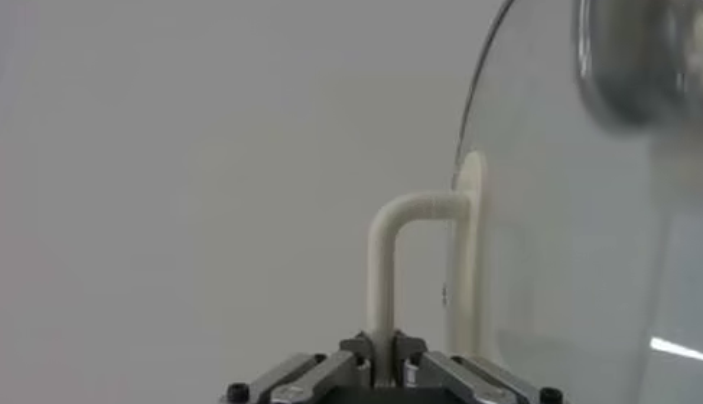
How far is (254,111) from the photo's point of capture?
1.948 ft

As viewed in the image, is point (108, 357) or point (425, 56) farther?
point (108, 357)

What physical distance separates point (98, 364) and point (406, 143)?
49.5 centimetres

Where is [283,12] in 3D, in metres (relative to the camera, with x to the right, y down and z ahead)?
(-0.081, -0.228, 0.586)

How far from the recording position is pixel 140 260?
2.012 ft

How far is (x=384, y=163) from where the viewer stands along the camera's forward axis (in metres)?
0.586

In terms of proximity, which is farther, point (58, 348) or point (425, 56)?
point (58, 348)

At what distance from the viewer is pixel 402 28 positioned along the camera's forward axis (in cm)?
57.6

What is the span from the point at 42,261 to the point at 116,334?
0.441ft

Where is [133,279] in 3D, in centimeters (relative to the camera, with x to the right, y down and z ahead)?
(-28.2, 10.0, 61.5)

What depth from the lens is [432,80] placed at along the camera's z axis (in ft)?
1.893

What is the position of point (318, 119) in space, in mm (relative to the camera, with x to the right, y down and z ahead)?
(-40, -101, 588)

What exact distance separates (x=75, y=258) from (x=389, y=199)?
414mm

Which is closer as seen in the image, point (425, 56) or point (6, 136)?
point (425, 56)

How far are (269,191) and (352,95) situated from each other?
0.156 metres

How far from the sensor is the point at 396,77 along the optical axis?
1.903 feet

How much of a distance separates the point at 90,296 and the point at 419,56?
519mm

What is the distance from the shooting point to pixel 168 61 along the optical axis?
59.9 centimetres

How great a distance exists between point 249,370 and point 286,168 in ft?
0.872

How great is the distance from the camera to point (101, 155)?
2.005 ft

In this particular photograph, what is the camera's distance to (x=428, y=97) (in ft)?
1.897
